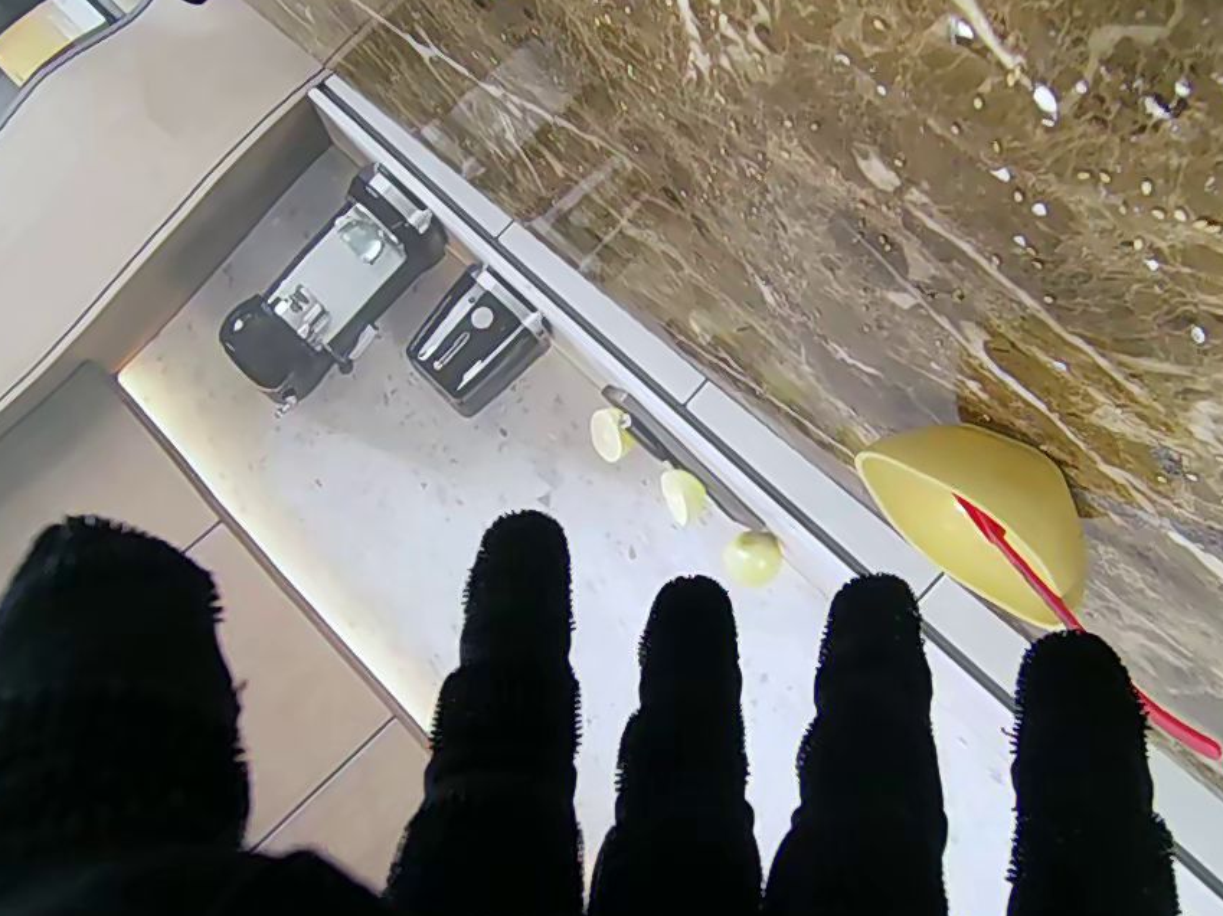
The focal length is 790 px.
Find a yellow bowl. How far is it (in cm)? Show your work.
Location: (945, 461)
Opposite edges: (888, 437), (1085, 578)
Apparent span = √((1085 − 888)² + (578 − 437)²) = 242 px
True span ≈ 8.5 cm
Distance = focal length × true span ÷ apparent span = 790 × 8.5 ÷ 242 = 27.7 cm
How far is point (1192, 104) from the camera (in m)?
0.141
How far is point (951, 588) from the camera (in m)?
0.536
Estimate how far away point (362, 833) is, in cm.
61.6
